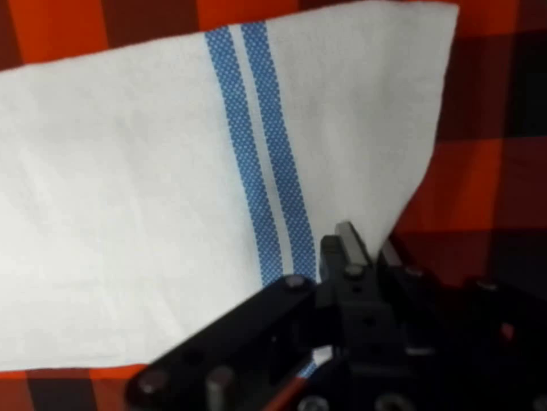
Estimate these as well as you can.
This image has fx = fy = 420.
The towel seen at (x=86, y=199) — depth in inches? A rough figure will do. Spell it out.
eight inches
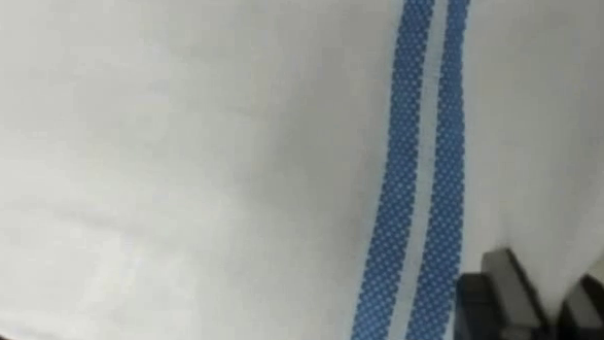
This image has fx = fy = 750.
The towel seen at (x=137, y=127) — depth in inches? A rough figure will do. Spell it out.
eight inches
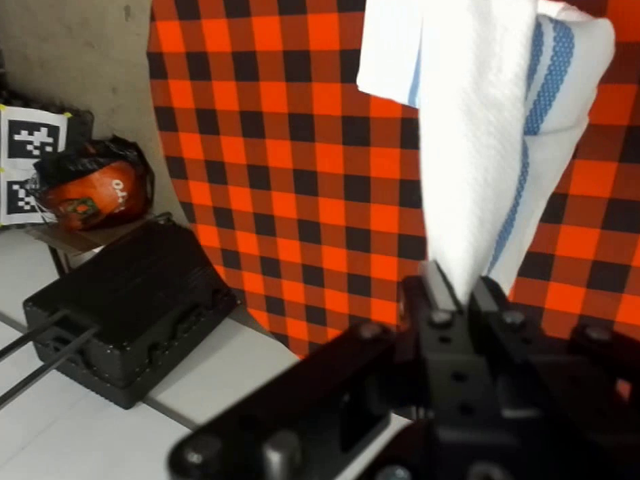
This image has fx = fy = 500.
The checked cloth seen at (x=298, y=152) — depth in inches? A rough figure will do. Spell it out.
twenty-eight inches
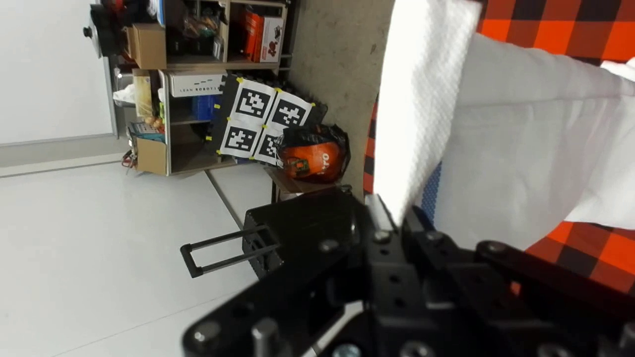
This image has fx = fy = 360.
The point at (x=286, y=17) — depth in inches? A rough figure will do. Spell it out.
eighty-one inches
